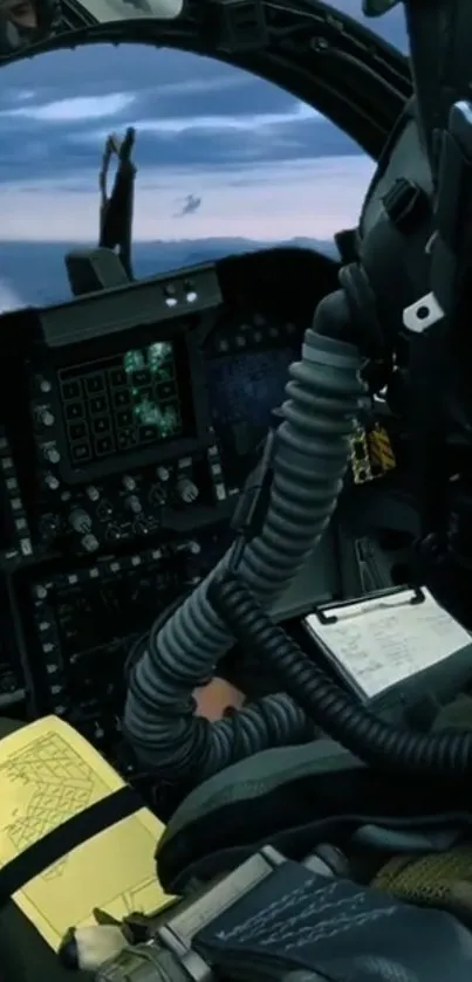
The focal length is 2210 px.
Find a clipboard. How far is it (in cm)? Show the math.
Pixel: (370, 598)
Edges: (314, 613), (423, 591)
Apparent size = √((423 − 314)² + (613 − 591)²) = 111 px
Actual size ≈ 12.1 cm
Distance = focal length × actual size / apparent size = 2210 × 12.1 / 111 = 240.9 cm
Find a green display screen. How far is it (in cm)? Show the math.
Pixel: (122, 402)
Edges: (67, 433), (177, 370)
Apparent size = √((177 − 67)² + (433 − 370)²) = 127 px
Actual size ≈ 15.8 cm
Distance = focal length × actual size / apparent size = 2210 × 15.8 / 127 = 274.9 cm
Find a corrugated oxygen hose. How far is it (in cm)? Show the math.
Pixel: (261, 571)
Edges: (170, 778), (342, 294)
Apparent size = √((342 − 170)² + (778 − 294)²) = 514 px
Actual size ≈ 42.2 cm
Distance = focal length × actual size / apparent size = 2210 × 42.2 / 514 = 181.4 cm
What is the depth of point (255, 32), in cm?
268.8
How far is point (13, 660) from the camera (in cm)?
275.7
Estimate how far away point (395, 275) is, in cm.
158.0
